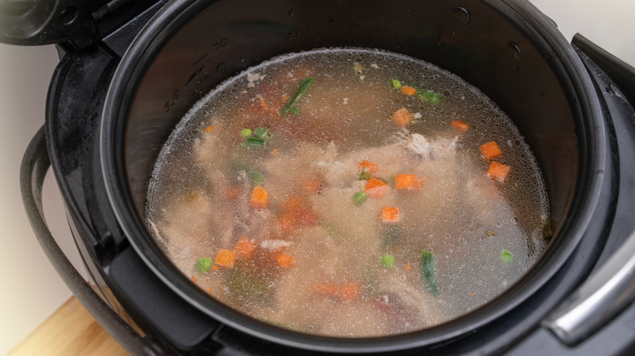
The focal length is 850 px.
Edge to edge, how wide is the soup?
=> roughly 21.4 centimeters
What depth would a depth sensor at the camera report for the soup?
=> roughly 45.5 centimeters
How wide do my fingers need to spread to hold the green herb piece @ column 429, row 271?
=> roughly 0.7 centimeters
